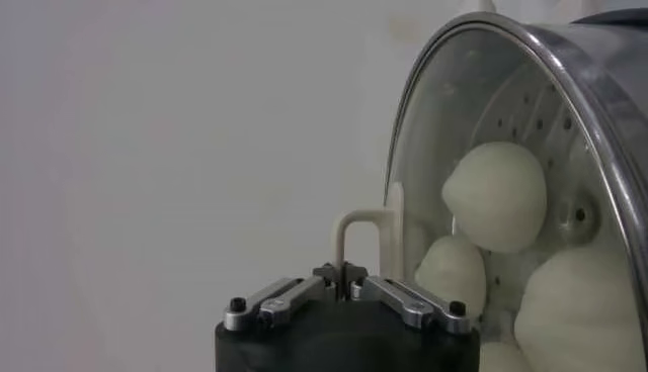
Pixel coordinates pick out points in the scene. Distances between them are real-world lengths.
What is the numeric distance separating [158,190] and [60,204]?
0.14 m

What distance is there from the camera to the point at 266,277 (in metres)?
0.50

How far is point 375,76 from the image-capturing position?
0.53m

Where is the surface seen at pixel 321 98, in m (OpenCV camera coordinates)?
(-0.007, -0.139, 0.521)

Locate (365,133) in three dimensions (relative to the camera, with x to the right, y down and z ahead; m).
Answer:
(0.061, -0.083, 0.519)

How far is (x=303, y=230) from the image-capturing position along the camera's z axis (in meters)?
0.51

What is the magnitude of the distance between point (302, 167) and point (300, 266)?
0.495 feet

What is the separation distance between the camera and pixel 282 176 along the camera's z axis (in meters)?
0.51

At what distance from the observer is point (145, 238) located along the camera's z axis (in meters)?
0.49

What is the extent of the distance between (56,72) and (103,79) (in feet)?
0.23

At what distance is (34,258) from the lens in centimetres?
48.1

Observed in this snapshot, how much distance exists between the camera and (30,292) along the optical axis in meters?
0.48

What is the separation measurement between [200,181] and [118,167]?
0.411 feet

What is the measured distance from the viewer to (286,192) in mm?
514

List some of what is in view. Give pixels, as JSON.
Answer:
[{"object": "steamed baozi", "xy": [495, 195]}]
